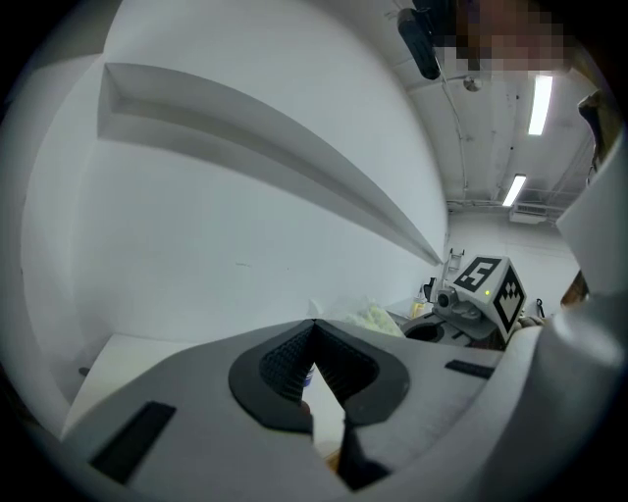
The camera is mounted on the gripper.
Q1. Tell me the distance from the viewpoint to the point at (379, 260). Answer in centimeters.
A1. 101.5 centimeters

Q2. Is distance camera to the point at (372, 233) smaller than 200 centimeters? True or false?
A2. true

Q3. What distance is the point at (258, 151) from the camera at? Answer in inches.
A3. 17.1 inches

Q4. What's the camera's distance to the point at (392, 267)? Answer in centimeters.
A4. 119.7 centimeters

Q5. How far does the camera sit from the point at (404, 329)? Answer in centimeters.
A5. 16.9 centimeters

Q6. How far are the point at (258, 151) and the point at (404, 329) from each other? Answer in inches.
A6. 23.7 inches

